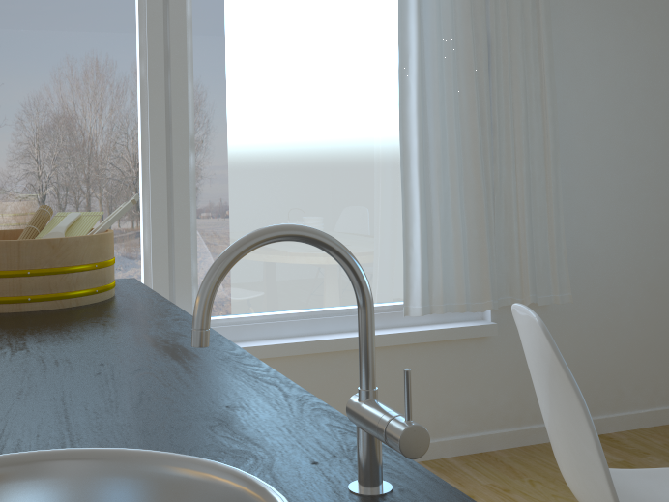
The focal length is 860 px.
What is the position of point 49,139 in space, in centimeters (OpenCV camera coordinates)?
(-105, -41, 308)

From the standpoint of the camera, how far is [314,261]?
11.6 feet

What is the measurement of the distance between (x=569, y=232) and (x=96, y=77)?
2154 millimetres

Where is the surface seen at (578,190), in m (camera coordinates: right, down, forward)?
(1.09, -0.28, 3.88)

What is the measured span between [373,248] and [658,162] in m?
1.46

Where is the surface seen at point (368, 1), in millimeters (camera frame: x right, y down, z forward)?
(147, -1046, 3525)

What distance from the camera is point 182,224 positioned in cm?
326

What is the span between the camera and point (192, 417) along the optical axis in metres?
0.92

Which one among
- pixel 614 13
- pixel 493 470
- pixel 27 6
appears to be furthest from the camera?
pixel 614 13

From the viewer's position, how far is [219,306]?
338cm

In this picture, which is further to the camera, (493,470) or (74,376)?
(493,470)

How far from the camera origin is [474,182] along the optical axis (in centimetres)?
355

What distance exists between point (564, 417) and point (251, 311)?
70.4 inches

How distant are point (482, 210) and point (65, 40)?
1.78m

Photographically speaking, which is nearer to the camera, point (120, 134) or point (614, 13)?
point (120, 134)

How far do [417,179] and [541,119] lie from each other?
0.67 metres

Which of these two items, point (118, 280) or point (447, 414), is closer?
point (118, 280)

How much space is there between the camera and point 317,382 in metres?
3.47

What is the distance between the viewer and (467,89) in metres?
3.53

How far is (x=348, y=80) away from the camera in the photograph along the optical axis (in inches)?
138

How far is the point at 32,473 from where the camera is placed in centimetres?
78

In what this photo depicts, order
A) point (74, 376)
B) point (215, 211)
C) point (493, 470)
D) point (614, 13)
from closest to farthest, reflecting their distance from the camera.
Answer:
point (74, 376)
point (215, 211)
point (493, 470)
point (614, 13)

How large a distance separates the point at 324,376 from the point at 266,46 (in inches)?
52.6
